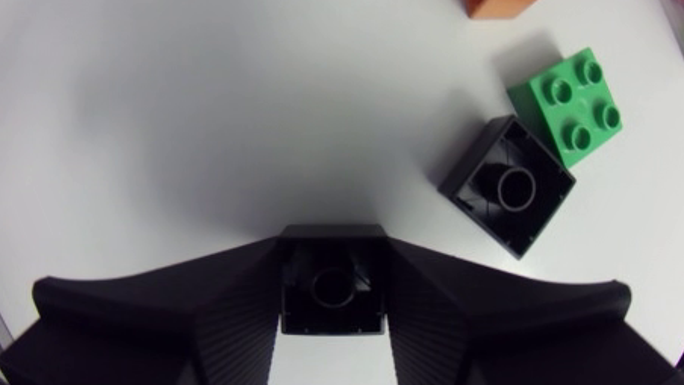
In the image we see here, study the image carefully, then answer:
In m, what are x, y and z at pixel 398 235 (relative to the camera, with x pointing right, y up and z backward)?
(0.020, -0.015, -0.119)

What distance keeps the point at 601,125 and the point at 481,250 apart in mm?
62

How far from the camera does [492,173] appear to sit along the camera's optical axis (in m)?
0.098

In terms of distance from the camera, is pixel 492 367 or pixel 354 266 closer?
pixel 492 367

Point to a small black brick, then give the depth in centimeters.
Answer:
(329, 287), 9.8 centimeters

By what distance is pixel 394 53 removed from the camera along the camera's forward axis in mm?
110

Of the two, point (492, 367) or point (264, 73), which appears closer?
point (492, 367)

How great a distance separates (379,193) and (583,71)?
3.22 inches

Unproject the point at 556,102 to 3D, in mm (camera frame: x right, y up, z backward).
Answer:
(67, 26, -89)

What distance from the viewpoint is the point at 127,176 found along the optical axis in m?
0.122

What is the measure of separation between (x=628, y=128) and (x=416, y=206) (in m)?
0.101

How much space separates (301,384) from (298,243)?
74 millimetres

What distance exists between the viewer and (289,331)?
10.3 centimetres

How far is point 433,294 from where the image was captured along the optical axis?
5.9 cm

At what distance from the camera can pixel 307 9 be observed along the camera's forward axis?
0.361 ft

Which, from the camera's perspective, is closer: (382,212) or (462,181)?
(462,181)

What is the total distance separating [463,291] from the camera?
54mm

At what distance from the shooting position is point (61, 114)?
0.399 feet

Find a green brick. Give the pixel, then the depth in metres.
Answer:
(566, 103), 0.089 metres
